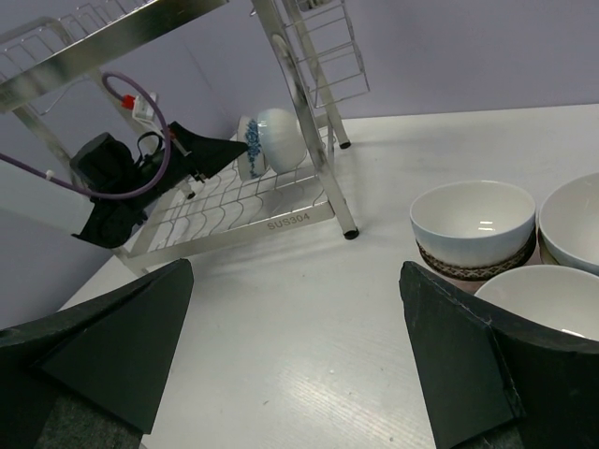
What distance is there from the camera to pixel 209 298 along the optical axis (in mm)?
581

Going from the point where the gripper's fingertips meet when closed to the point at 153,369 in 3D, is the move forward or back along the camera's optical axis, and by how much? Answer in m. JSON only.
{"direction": "back", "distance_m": 0.036}

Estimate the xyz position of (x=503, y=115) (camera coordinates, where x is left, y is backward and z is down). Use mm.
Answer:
(-333, -621, -183)

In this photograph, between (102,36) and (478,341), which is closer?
(478,341)

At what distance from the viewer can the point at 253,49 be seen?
0.84 m

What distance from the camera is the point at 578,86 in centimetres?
55.5

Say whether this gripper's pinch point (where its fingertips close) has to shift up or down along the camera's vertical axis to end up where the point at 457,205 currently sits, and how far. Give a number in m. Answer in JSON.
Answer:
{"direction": "up", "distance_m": 0.038}

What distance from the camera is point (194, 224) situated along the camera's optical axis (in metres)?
0.76

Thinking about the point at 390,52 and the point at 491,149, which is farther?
the point at 390,52

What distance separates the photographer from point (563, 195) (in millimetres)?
342

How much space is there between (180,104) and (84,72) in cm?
54.5

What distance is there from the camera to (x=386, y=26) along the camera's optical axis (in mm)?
649

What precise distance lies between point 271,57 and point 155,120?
37.2 cm

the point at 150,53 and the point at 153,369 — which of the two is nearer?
the point at 153,369

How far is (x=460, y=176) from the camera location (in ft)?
1.83

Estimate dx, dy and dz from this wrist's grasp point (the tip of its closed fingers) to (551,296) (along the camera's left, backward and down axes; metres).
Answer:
(-0.210, -0.156, 0.043)

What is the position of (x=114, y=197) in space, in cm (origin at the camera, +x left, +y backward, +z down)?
(26.9, -51.1, -3.5)

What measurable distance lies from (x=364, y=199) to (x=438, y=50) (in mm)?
292

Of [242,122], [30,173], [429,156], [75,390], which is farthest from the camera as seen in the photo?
[242,122]

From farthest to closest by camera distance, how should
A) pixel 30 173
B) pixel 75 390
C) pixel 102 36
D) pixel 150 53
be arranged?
pixel 150 53, pixel 30 173, pixel 102 36, pixel 75 390

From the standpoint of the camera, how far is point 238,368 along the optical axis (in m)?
0.47

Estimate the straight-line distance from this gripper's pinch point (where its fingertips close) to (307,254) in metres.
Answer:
0.42

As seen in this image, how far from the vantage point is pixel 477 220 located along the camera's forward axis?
0.40 m

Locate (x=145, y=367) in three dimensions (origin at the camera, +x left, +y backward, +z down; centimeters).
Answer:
(4.8, -10.9, 4.3)

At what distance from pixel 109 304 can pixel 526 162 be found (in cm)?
57.5

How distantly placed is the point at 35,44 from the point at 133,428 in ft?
2.32

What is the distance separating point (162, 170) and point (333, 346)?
0.34 m
